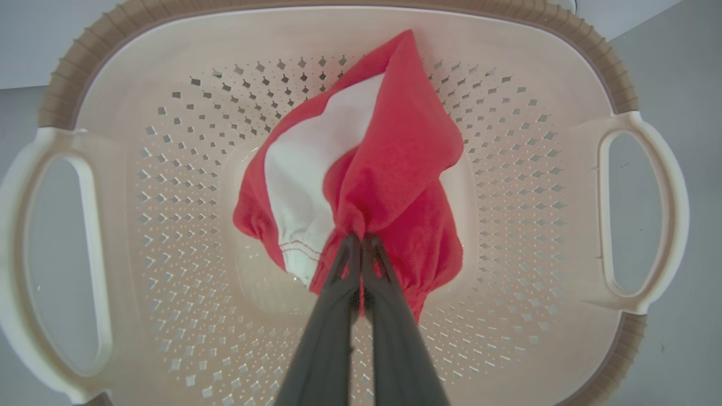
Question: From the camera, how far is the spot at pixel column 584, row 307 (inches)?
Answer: around 5.8 inches

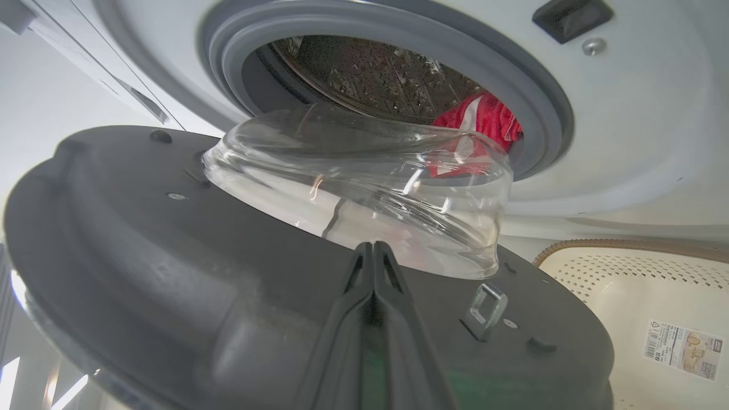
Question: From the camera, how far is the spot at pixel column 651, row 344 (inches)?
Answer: around 14.8 inches

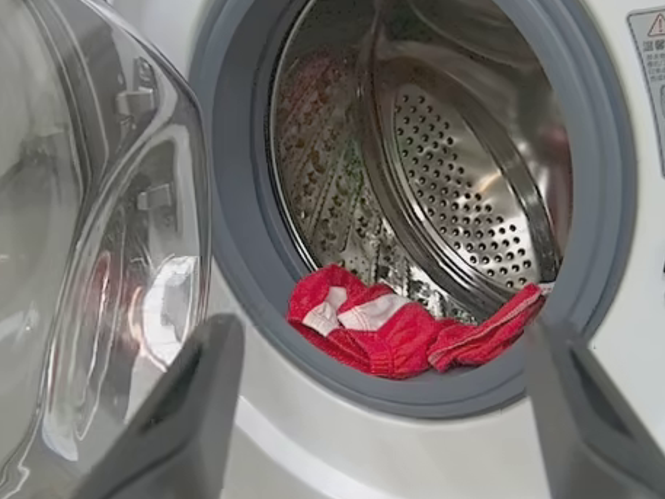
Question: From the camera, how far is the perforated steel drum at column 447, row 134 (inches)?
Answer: around 30.6 inches

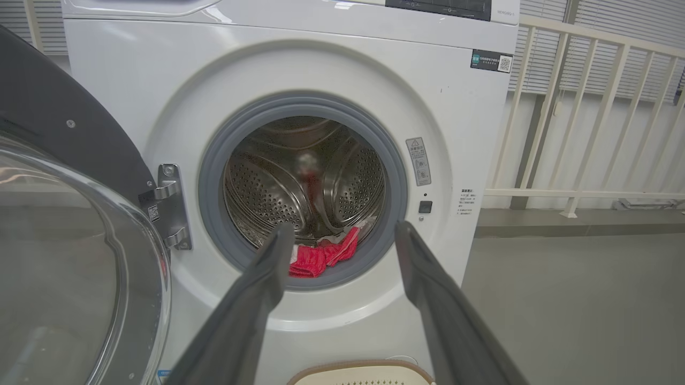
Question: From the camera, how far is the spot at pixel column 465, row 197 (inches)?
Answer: around 16.7 inches

